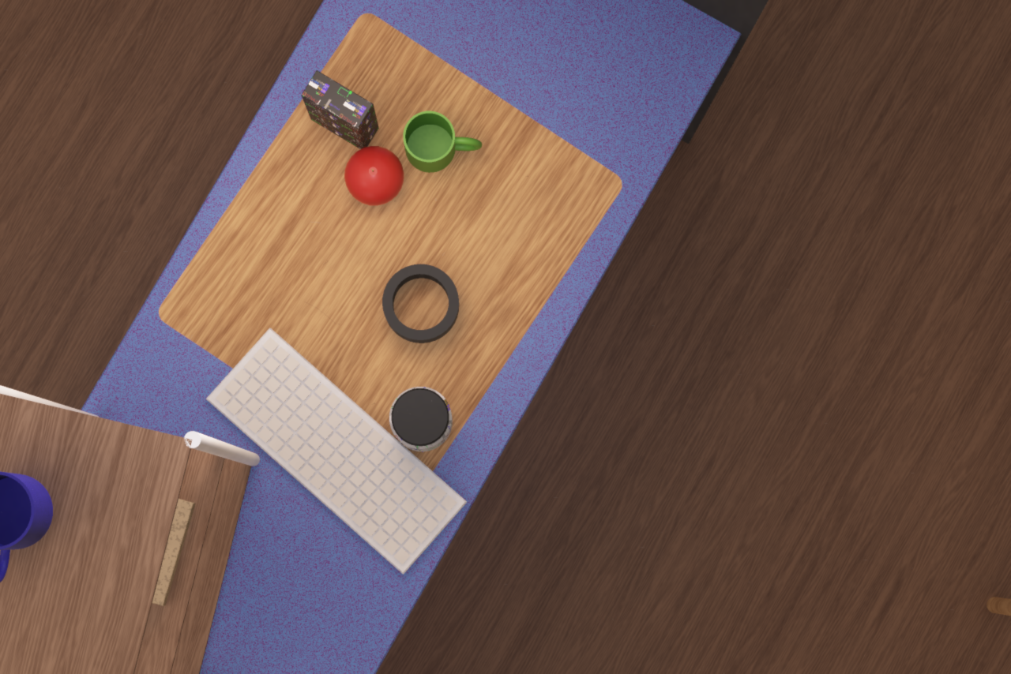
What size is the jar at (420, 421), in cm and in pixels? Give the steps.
Real size ≈ 8.4 cm
Edge pixels: (420, 387), (420, 451)
Size in pixels = 451 − 387 = 64 px
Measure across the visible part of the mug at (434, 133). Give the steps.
Real size ≈ 8.0 cm
Edge pixels: (422, 111), (450, 161)
Size in pixels = √((450 − 422)² + (161 − 111)²) = 57 px
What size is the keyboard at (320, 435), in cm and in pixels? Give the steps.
Real size ≈ 35.7 cm
Edge pixels: (238, 363), (435, 538)
Size in pixels = √((435 − 238)² + (538 − 363)²) = 264 px
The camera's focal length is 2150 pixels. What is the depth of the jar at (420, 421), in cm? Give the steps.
Depth = focal length × real size ÷ size in pixels = 2150 × 8.4 ÷ 64 = 282.2 cm
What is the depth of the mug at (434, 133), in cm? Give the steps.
Depth = focal length × real size ÷ size in pixels = 2150 × 8.0 ÷ 57 = 301.8 cm
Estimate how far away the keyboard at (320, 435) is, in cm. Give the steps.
Depth = focal length × real size ÷ size in pixels = 2150 × 35.7 ÷ 264 = 290.7 cm
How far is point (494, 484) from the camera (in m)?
3.745
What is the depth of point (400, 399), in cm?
280.8
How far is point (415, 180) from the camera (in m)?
2.959
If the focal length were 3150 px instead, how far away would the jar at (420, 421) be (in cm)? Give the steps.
Depth = focal length × real size ÷ size in pixels = 3150 × 8.4 ÷ 64 = 413.4 cm
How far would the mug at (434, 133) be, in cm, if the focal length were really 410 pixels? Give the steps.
Depth = focal length × real size ÷ size in pixels = 410 × 8.0 ÷ 57 = 57.5 cm
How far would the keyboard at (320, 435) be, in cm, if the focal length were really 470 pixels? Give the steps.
Depth = focal length × real size ÷ size in pixels = 470 × 35.7 ÷ 264 = 63.6 cm
